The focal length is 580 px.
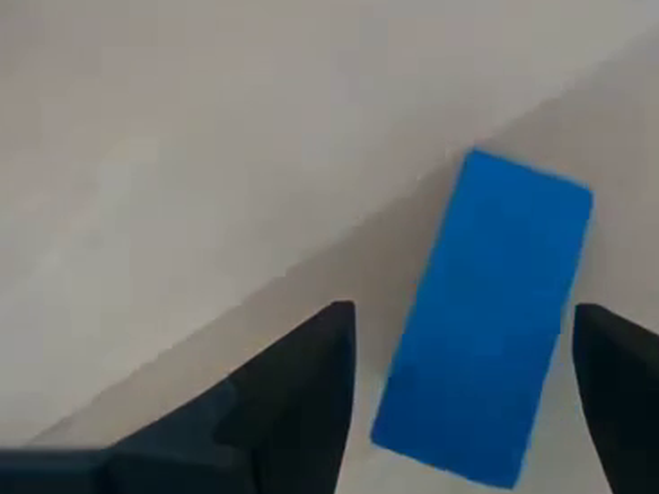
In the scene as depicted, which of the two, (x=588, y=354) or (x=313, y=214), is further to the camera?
(x=313, y=214)

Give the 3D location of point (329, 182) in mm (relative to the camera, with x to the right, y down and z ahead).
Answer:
(0, -15, 132)

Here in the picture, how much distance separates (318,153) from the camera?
0.13 meters

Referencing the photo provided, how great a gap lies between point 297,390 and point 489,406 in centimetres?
4.8

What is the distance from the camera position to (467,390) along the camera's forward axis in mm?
103

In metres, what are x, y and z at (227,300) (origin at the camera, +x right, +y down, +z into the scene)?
(-0.023, 0.012, 0.142)

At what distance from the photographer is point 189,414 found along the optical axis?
67 millimetres

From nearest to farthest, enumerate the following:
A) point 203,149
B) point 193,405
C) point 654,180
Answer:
point 193,405, point 654,180, point 203,149

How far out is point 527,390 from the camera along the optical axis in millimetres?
102

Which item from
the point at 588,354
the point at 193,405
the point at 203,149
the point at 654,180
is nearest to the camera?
the point at 193,405

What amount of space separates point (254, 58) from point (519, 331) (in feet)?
0.27

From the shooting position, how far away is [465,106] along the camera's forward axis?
0.402 ft

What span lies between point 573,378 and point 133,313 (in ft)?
0.34

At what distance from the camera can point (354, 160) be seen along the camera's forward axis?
130 millimetres

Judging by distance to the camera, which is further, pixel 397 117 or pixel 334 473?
pixel 397 117

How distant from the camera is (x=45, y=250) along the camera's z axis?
0.15m

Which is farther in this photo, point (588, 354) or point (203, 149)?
point (203, 149)

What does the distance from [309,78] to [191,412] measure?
3.30 inches

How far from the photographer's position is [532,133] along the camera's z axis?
12.0cm

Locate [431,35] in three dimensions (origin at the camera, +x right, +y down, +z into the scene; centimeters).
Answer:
(2.2, -4.6, 12.2)

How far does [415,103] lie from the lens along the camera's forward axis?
125 millimetres

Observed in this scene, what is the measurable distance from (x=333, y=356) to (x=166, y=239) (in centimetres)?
7.4

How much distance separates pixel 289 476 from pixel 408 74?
0.09 m
